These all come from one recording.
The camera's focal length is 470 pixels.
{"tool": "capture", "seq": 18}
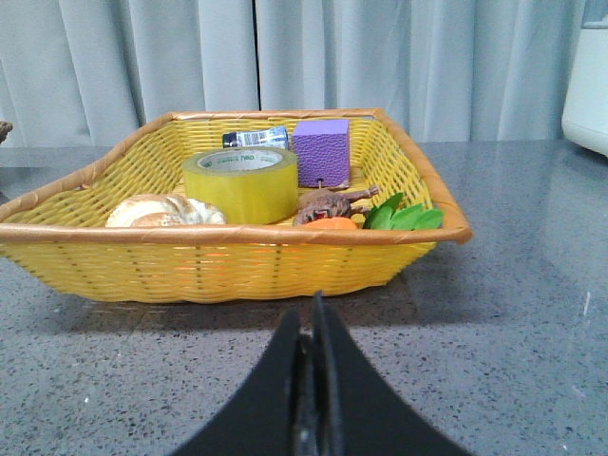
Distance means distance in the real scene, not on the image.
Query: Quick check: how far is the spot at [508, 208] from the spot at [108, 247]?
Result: 37.7 cm.
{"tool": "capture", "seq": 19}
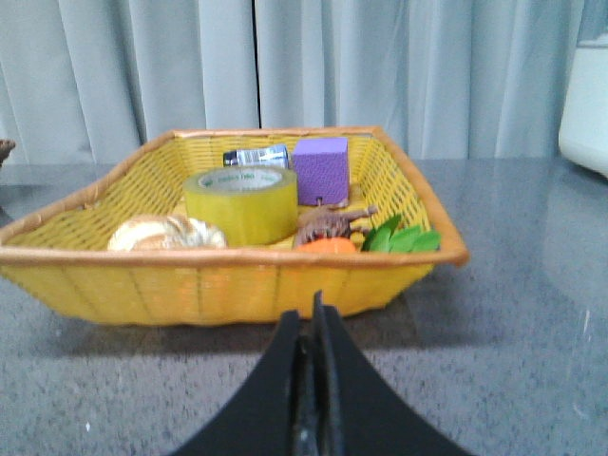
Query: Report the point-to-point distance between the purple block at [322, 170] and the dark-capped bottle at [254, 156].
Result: 10.2 cm.
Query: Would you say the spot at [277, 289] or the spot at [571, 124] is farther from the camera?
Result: The spot at [571, 124].
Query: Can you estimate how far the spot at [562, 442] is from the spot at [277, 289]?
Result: 16.0 cm.
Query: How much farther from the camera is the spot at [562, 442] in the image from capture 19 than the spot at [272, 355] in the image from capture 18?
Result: 13.2 cm.
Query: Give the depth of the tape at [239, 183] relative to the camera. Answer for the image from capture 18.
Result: 40.5 cm.
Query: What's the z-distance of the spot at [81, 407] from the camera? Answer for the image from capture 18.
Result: 23.5 cm.
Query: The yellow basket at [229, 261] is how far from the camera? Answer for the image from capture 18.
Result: 26.8 cm.
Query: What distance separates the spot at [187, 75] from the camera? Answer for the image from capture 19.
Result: 74.8 cm.
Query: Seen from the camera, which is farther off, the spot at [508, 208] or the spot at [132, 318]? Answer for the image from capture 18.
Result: The spot at [508, 208].
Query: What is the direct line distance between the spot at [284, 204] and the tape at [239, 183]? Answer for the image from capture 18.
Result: 5.0 cm.
